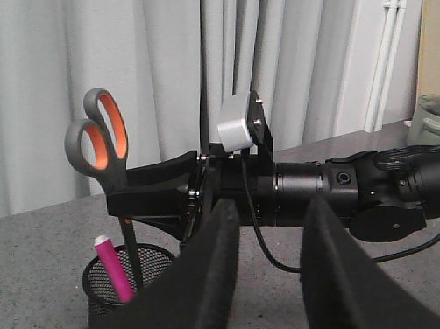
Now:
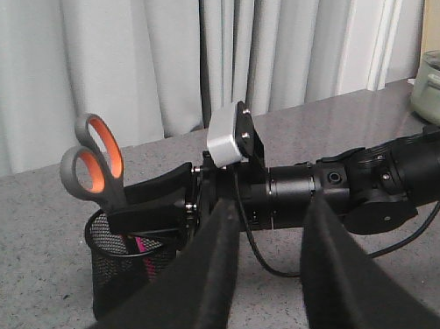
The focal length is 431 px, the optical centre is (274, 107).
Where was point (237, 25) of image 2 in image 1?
[237, 69]
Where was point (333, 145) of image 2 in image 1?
hidden
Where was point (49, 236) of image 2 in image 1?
[45, 281]
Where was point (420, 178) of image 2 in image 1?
moved
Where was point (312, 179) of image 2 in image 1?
moved
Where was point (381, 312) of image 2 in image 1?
on the gripper
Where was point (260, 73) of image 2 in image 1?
hidden
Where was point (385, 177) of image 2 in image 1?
moved
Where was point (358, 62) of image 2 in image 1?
[355, 104]
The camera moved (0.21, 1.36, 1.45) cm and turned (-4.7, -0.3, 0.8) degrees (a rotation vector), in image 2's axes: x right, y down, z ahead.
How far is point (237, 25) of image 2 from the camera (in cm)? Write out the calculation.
In image 1: (237, 69)
Lens distortion: small
Without the rotation = (237, 69) rotated by (4.7, 0.3, -0.8) degrees = (238, 34)
Parallax in y = 34 - 25 = 9 px, too small to triangulate
Depth ≈ 85.2 cm
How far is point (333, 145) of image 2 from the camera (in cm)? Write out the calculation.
In image 1: hidden, so can't triangulate
Depth ≈ 84.0 cm
